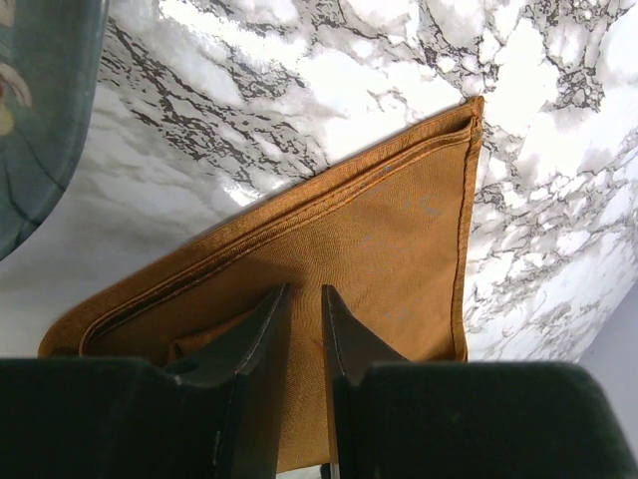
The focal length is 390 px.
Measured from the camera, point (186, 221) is 0.114 meters away.
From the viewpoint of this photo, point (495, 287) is 0.284 meters away.
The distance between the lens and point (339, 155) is 0.135 meters.
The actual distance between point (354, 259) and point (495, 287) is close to 0.164 meters.
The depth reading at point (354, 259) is 0.168 meters.
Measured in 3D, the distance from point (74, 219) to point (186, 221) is 0.028 meters.
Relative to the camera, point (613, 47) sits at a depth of 0.211 meters.
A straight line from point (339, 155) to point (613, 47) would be 0.187 meters long.
